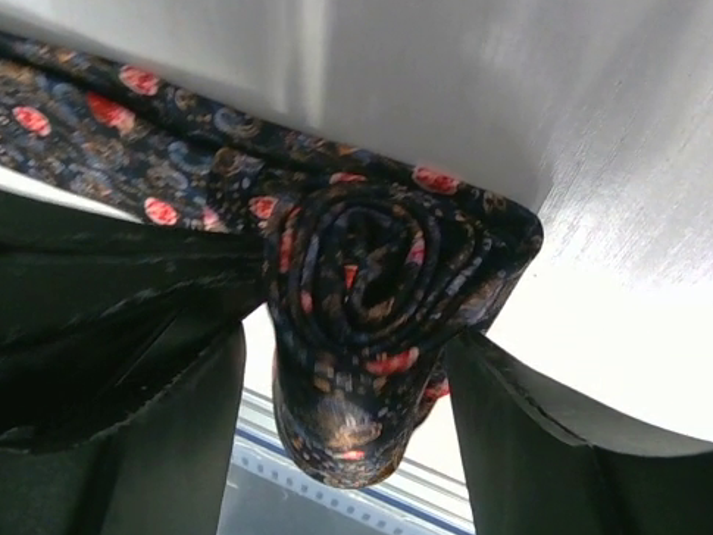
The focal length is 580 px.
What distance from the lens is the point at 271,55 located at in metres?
0.152

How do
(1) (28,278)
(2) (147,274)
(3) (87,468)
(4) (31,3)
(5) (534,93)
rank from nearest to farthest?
(3) (87,468) → (1) (28,278) → (2) (147,274) → (5) (534,93) → (4) (31,3)

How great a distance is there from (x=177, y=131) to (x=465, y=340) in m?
0.109

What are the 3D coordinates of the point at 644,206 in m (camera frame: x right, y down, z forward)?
(0.074, -0.015, 0.148)

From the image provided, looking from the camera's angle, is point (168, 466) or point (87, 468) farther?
point (168, 466)

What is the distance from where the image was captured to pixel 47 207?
0.326 ft

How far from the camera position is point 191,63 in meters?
0.163

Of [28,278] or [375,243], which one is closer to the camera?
[28,278]

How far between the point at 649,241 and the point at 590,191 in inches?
0.91

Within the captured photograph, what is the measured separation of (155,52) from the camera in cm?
16.5

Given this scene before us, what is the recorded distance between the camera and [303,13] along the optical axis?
13.9cm

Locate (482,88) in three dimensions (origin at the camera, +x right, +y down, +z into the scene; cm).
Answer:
(3.0, -4.3, 13.9)

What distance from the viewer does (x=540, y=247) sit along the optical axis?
15.9 cm

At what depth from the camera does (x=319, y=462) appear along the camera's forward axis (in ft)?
0.489

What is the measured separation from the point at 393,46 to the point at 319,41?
0.065 feet

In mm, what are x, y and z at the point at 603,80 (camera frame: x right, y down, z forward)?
(55, -42, 127)

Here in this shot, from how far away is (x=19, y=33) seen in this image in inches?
7.00

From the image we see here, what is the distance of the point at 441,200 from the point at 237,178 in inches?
2.41

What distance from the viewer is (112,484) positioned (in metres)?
0.067

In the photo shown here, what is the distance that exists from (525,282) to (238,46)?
0.371 feet

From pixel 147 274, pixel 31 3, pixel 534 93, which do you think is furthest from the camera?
pixel 31 3

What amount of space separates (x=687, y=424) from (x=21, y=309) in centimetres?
21.9

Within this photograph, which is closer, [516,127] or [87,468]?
[87,468]
